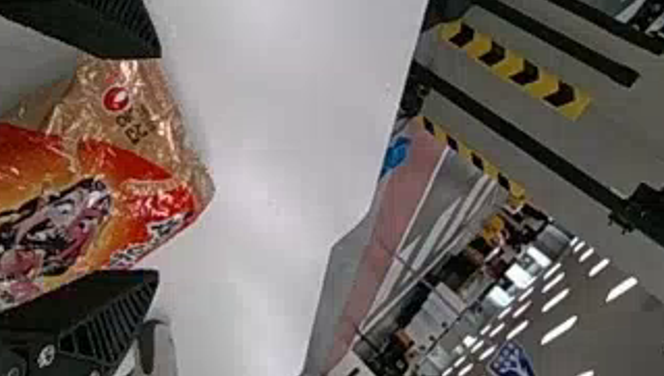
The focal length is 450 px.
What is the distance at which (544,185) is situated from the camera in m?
2.411

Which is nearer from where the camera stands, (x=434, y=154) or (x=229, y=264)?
(x=229, y=264)

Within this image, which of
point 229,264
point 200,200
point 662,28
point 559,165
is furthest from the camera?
point 662,28

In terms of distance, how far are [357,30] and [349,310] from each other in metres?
5.980

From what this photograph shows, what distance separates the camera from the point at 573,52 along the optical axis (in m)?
1.950

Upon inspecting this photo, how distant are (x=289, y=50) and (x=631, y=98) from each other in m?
2.360

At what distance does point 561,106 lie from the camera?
2102 mm

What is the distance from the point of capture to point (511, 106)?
91.52 inches

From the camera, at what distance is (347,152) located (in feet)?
1.814

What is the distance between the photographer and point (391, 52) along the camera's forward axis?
1.531 ft

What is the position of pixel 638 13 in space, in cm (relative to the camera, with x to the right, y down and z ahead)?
(522.9, -298.9, 764.5)

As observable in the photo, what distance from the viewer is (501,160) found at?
253.2 cm

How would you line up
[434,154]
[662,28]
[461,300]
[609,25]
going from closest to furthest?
1. [609,25]
2. [434,154]
3. [662,28]
4. [461,300]

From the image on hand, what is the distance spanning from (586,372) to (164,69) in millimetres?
7229

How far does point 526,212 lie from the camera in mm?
11233

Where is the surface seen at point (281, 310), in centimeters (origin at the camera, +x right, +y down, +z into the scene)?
(-9.7, 23.0, 86.0)

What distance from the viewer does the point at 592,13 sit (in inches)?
86.57

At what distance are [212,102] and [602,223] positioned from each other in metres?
2.445

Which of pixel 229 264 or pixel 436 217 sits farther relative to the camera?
pixel 436 217

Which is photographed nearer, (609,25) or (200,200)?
(200,200)

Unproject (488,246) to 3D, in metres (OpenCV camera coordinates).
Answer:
(3.816, 1.409, 11.196)

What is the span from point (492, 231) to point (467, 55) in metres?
9.488

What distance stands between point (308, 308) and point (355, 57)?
74.0 centimetres
